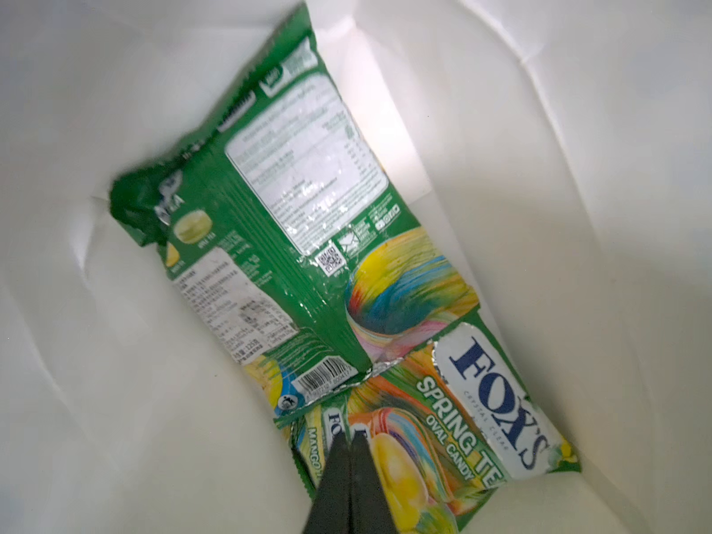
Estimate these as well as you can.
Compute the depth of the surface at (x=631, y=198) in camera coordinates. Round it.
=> 10 centimeters
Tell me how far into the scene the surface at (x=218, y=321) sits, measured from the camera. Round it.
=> 16 centimeters
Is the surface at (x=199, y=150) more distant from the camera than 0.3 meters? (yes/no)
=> no
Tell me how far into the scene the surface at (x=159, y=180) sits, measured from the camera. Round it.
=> 13 centimeters
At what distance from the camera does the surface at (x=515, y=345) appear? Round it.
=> 17 centimeters
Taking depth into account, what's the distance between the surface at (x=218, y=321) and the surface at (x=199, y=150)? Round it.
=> 8 centimeters
